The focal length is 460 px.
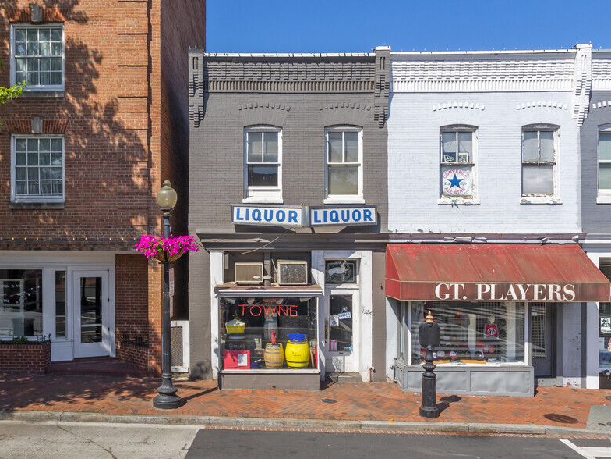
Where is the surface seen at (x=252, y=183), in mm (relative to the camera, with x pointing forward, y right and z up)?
(10779, -1268, 1081)

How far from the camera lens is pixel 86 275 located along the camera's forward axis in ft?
37.7

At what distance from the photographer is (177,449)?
702cm

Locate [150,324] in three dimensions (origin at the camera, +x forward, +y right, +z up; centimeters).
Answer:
(1072, -369, -224)

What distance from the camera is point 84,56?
10705 millimetres

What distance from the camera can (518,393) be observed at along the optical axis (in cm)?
999

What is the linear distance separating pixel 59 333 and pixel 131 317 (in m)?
1.89

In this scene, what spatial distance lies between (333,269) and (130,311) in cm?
522

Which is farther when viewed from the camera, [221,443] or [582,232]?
[582,232]

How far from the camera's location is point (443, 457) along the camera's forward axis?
7049 millimetres

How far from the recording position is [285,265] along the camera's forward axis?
10383 mm

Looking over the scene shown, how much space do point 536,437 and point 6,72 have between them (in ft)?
44.3

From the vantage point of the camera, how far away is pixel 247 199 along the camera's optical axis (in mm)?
10628

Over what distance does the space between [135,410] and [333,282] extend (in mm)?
4995

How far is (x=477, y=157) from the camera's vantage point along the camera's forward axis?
1069 centimetres

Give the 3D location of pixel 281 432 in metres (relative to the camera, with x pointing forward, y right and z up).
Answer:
(7.88, -0.41, -3.50)

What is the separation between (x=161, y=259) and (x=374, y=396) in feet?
17.0

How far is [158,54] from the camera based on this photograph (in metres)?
10.8

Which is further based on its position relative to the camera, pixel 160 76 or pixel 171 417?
pixel 160 76

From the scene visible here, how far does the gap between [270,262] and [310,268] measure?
3.10 feet

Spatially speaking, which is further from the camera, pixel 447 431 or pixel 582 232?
pixel 582 232
